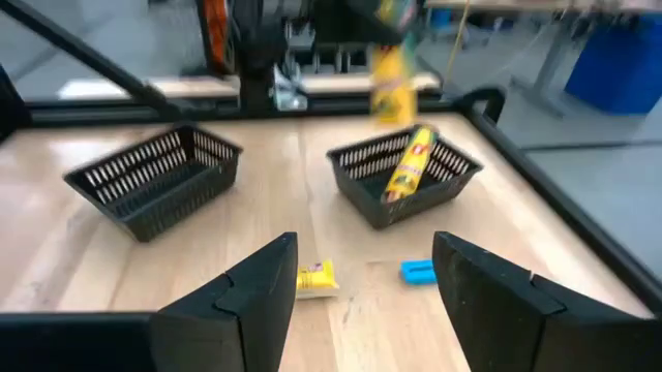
Prompt: What is the distance between pixel <473, 78> and pixel <607, 195>, measured point to point? Answer in m. Number only.
Response: 1.62

Prompt: Can you estimate how far pixel <338, 192> is from pixel <185, 179>? Answer in m. Number only.
Response: 0.20

Prompt: How far into the scene is pixel <607, 85>, counting from the camera? Answer in m. Number only.
Response: 2.62

Prompt: How far does pixel <185, 179> lie from the point of view of this shot? Answer in m. Number only.
Response: 0.44

Prompt: What distance is pixel <569, 270> from the camera at? Answer in m. Number only.
Response: 0.35

Prompt: For pixel <473, 78> and pixel <199, 33>, which is farther from the camera?
Response: pixel <473, 78>

Prompt: Need depth of pixel <338, 192> from the camera. Answer in m. Number only.
Response: 0.43

